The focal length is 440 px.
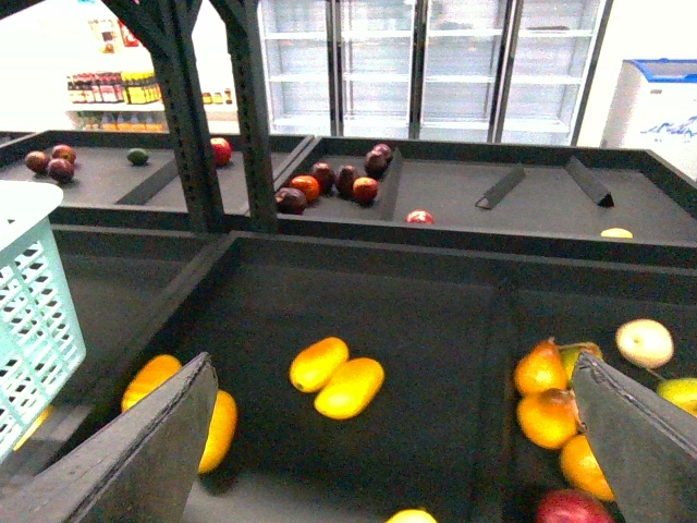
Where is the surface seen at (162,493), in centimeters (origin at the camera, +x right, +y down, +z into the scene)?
(-3.4, 4.1, 7.8)

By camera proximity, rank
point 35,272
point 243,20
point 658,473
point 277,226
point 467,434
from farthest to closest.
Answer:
point 277,226 → point 243,20 → point 467,434 → point 35,272 → point 658,473

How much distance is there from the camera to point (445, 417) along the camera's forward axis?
0.617m

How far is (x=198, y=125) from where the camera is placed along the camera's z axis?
2.808 feet

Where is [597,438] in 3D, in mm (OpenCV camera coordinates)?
(53, 36, 91)

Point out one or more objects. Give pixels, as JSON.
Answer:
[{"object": "white chest freezer", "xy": [661, 95]}]

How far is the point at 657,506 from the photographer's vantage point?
0.077 m

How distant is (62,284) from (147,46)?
1.595 ft

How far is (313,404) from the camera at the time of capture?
0.640 meters

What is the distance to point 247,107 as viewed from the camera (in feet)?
2.813

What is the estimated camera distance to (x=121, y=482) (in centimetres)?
6.6

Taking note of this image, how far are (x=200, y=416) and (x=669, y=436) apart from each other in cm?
8.8

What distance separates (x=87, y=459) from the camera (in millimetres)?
67

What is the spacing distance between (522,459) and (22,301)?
587 mm

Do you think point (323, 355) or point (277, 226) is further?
point (277, 226)

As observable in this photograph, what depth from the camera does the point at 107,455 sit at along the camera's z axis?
67 mm

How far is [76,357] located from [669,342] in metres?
0.833
